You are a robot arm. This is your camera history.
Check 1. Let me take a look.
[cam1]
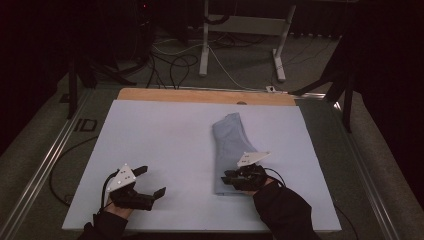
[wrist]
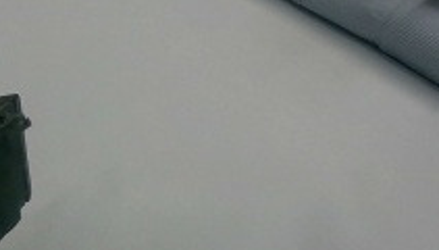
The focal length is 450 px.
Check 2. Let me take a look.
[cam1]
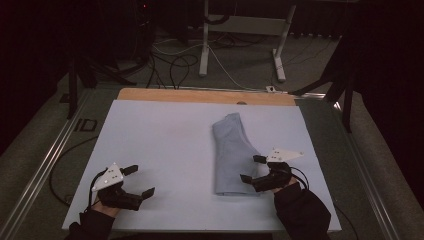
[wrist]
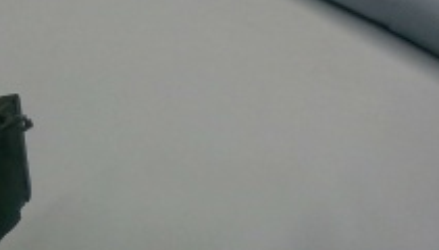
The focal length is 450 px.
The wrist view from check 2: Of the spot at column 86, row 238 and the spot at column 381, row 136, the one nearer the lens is the spot at column 86, row 238.
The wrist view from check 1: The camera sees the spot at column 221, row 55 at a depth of 25.1 cm.
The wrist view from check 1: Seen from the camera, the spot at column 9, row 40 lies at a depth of 23.4 cm.
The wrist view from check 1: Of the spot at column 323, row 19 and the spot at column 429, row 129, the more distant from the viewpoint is the spot at column 323, row 19.
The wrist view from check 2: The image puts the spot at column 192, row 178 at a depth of 19.1 cm.
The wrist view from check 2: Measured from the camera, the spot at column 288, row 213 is 18.5 cm away.
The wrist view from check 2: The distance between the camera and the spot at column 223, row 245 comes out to 17.1 cm.
